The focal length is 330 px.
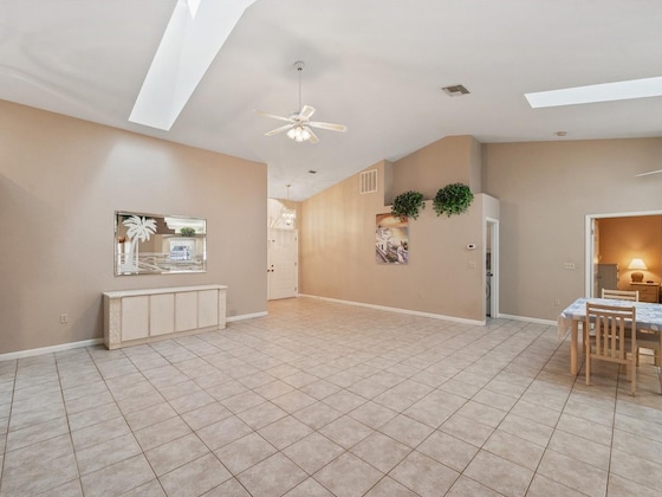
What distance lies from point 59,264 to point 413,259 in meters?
6.32

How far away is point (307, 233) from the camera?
10.2 m

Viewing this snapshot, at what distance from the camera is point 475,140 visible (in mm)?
6861

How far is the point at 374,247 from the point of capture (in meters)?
8.19

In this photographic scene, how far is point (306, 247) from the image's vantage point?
10235mm

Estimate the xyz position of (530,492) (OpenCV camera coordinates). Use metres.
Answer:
(1.20, 1.47, 1.92)

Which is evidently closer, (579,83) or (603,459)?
(603,459)

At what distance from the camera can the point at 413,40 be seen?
354 centimetres

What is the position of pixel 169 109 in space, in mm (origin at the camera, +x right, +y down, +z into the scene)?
(-2502, -2166, 5183)

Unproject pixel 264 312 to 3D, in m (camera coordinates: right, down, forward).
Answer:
(-1.47, 1.43, 7.30)

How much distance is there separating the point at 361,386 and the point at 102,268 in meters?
4.38

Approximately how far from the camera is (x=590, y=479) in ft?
6.64

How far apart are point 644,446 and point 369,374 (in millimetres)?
2396

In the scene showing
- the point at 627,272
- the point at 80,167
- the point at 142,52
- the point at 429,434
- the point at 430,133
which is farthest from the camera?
the point at 627,272

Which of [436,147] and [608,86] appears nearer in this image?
[608,86]

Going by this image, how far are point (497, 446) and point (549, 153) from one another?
6.11 meters

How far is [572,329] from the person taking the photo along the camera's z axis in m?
3.77

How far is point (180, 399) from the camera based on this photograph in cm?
325

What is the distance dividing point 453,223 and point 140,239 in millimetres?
5879

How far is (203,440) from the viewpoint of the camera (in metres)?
2.53

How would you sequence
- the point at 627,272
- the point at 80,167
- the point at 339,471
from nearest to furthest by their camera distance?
the point at 339,471 → the point at 80,167 → the point at 627,272

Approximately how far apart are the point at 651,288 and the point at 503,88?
6.58 metres

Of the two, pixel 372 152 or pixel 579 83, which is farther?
pixel 372 152
